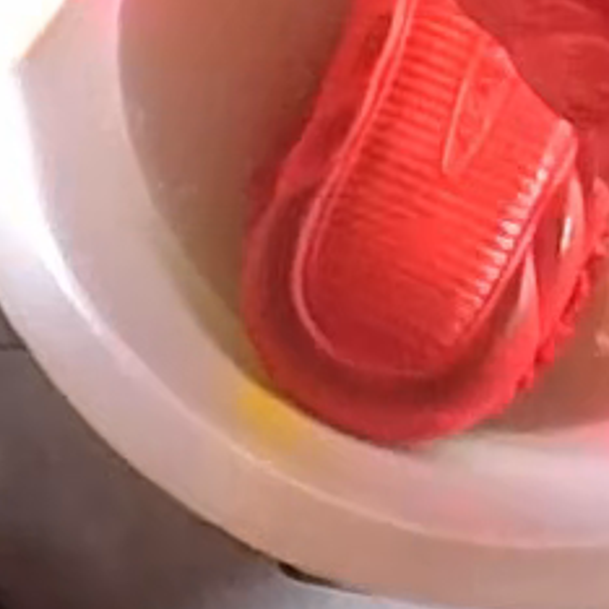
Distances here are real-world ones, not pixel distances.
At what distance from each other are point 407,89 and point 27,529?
27.6 centimetres

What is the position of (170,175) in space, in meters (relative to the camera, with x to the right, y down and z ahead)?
(-0.044, -0.043, 0.517)

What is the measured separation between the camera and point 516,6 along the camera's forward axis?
0.333 m

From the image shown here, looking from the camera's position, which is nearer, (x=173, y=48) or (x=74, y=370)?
(x=74, y=370)

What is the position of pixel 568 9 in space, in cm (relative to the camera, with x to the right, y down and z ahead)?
(5.6, -6.2, 32.1)

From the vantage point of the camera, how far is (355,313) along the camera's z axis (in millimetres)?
482

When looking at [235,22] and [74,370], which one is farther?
[235,22]

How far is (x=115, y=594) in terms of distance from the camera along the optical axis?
67.0 centimetres

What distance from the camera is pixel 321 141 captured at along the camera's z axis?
49.6 centimetres

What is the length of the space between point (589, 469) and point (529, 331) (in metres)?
0.062

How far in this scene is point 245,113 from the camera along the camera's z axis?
514 millimetres

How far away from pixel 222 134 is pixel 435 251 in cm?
8.4

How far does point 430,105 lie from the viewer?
0.499 m

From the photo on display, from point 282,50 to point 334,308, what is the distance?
0.091 metres

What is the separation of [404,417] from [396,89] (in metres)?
0.109

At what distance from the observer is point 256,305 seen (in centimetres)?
48.4

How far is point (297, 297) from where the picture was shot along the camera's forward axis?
481 millimetres

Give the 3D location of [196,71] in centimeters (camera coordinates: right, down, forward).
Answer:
(-3.5, -7.7, 51.1)

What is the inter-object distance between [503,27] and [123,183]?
181 mm

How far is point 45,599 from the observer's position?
669 millimetres
